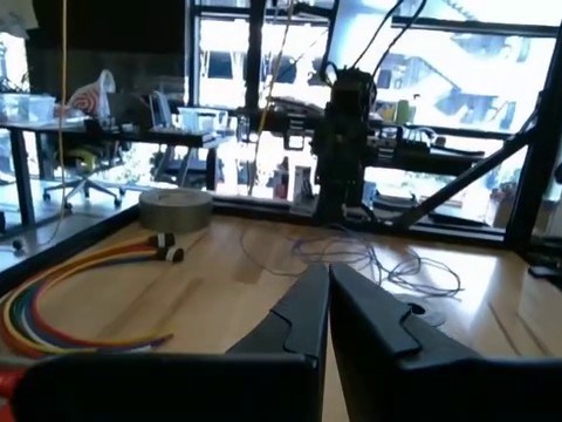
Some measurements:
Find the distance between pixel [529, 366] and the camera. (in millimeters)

34 mm

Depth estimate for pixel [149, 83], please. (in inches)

131.4 in

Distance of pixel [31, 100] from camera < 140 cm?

nope

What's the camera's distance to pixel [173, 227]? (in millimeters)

677 mm

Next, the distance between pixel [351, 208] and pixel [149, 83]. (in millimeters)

3063 mm

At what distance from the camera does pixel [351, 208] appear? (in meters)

0.798 m

